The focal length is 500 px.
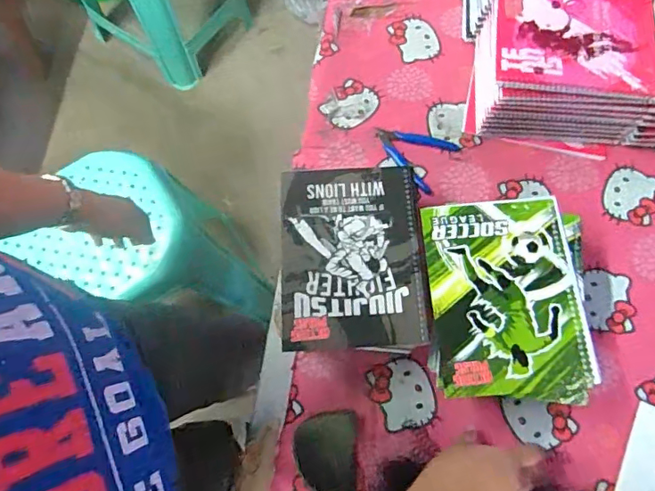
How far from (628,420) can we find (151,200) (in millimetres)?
729

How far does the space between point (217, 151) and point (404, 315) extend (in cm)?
113.9

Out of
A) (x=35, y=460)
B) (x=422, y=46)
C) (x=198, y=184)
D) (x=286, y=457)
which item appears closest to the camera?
(x=35, y=460)

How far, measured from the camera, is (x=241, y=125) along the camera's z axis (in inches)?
60.39

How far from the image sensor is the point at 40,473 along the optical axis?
0.235m

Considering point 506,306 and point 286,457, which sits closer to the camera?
point 506,306

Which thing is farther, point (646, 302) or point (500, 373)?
point (646, 302)

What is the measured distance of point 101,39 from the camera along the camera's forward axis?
155.2 centimetres

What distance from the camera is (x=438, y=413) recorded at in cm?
59.1

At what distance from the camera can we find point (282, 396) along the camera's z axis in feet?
1.969

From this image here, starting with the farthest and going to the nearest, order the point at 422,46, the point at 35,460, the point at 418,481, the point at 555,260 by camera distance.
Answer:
the point at 422,46 > the point at 555,260 > the point at 418,481 > the point at 35,460

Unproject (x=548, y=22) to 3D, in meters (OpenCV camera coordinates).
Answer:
(0.280, -0.283, 0.600)

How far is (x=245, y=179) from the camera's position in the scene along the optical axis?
4.832 ft

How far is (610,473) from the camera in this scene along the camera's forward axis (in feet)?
1.828

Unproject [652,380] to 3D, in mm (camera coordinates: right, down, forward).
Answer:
(384, 159, 585)

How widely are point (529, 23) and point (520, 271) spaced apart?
1.065 ft

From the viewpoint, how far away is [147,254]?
0.799 m

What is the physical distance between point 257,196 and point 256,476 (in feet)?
3.166

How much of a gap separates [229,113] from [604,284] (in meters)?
1.227

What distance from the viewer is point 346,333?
512mm

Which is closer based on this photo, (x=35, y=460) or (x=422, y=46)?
(x=35, y=460)

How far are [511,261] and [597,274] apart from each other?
0.182 m

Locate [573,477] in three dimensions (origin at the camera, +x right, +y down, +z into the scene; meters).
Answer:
(0.270, 0.252, 0.554)
